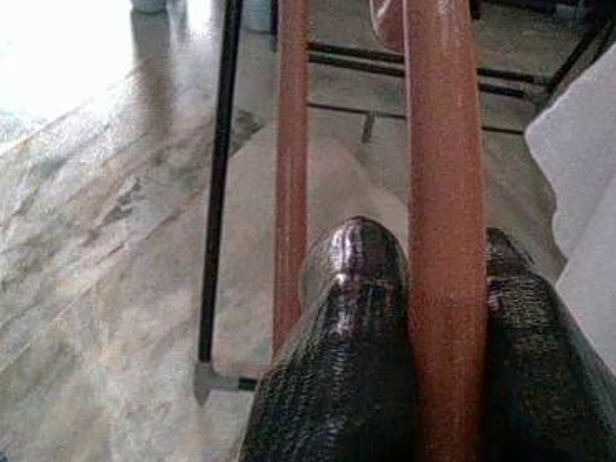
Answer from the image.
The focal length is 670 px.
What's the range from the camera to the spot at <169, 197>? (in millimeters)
1052 mm
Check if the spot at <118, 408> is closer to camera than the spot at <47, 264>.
yes
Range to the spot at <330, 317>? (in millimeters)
66 mm
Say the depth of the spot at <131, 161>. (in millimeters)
1101 mm
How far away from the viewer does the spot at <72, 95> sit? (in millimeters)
1197 mm
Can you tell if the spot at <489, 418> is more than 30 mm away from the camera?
yes
